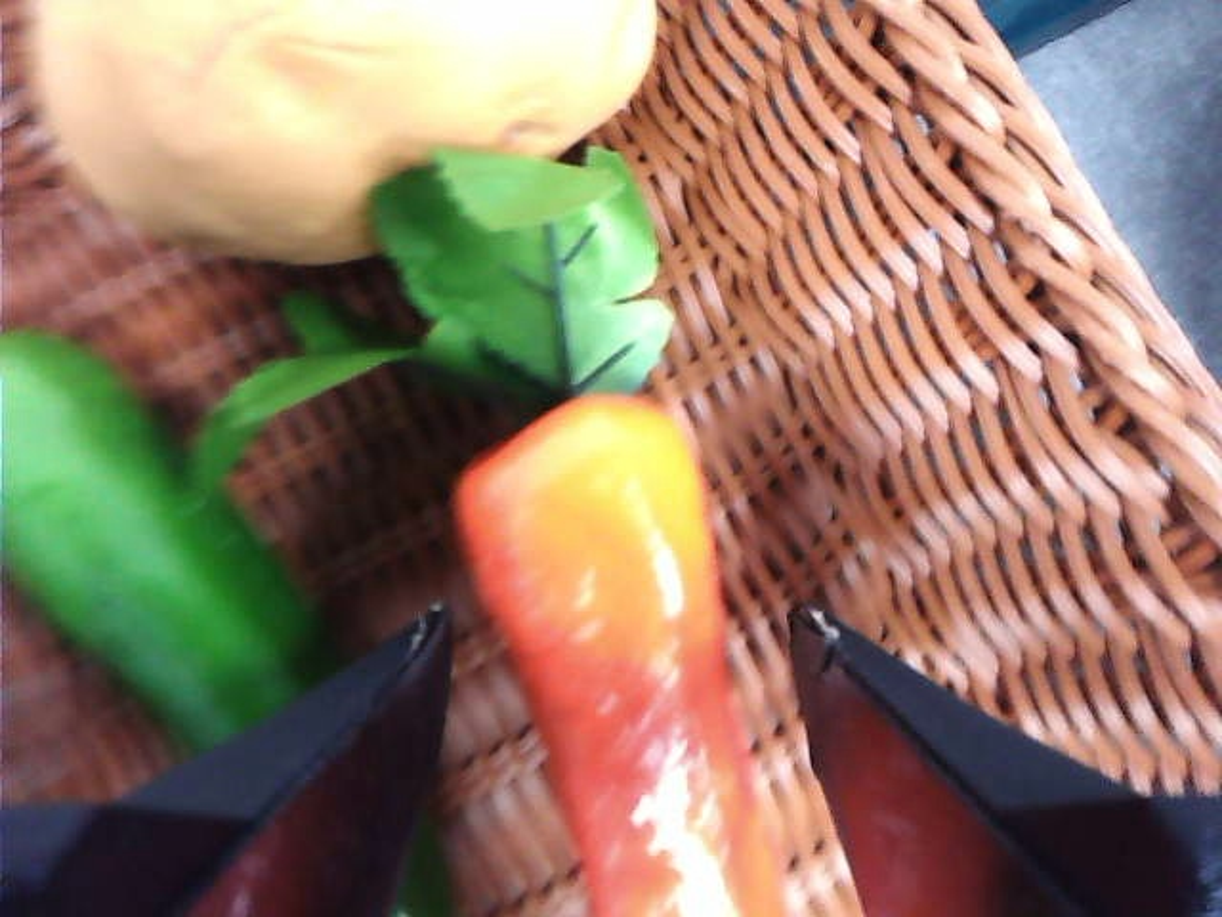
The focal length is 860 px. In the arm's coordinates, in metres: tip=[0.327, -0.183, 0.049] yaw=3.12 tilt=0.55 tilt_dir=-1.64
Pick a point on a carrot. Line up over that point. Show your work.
Carrot: at (613, 648)
Spot straight below the gripper: (625, 635)
Offset right in the image ≈ -0.002 m
Offset up in the image ≈ -0.002 m
Image right, in the arm's axes = (cos(yaw), sin(yaw)) = (cos(3.12), sin(3.12)) = (-1.000, 0.022)
Image up, in the arm's axes = (-sin(yaw), cos(yaw)) = (-0.022, -1.000)
Move = offset right × image right + offset up × image up = -0.002 × (-1.000, 0.022) + (-0.002) × (-0.022, -1.000) = (0.002, 0.002) m
New position = tip + move = (0.327, -0.183) + (0.002, 0.002) = (0.329, -0.181) m
Length of the move = √(0.002² + 0.002²) = 0.003 m
Lined up before moving (within 0.02 m)? 0.003 < 0.02, so yes
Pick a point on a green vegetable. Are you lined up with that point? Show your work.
Green vegetable: at (115, 514)
Spot straight below the gripper: (625, 635)
Offset right in the image ≈ -0.076 m
Offset up in the image ≈ 0.018 m
Image right, in the arm's axes = (cos(yaw), sin(yaw)) = (cos(3.12), sin(3.12)) = (-1.000, 0.022)
Image up, in the arm's axes = (-sin(yaw), cos(yaw)) = (-0.022, -1.000)
Move = offset right × image right + offset up × image up = -0.076 × (-1.000, 0.022) + 0.018 × (-0.022, -1.000) = (0.076, -0.020) m
New position = tip + move = (0.327, -0.183) + (0.076, -0.020) = (0.403, -0.203) m
Length of the move = √(0.076² + (-0.020)²) = 0.079 m
Lined up (within 0.02 m)? 0.079 ≥ 0.02, so no
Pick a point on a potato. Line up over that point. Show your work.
Potato: at (327, 115)
Spot straight below the gripper: (625, 635)
Offset right in the image ≈ -0.042 m
Offset up in the image ≈ 0.070 m
Image right, in the arm's axes = (cos(yaw), sin(yaw)) = (cos(3.12), sin(3.12)) = (-1.000, 0.022)
Image up, in the arm's axes = (-sin(yaw), cos(yaw)) = (-0.022, -1.000)
Move = offset right × image right + offset up × image up = -0.042 × (-1.000, 0.022) + 0.070 × (-0.022, -1.000) = (0.040, -0.071) m
New position = tip + move = (0.327, -0.183) + (0.040, -0.071) = (0.367, -0.254) m
Length of the move = √(0.040² + (-0.071)²) = 0.081 m
Lined up before moving (within 0.02 m)? 0.081 ≥ 0.02, so no
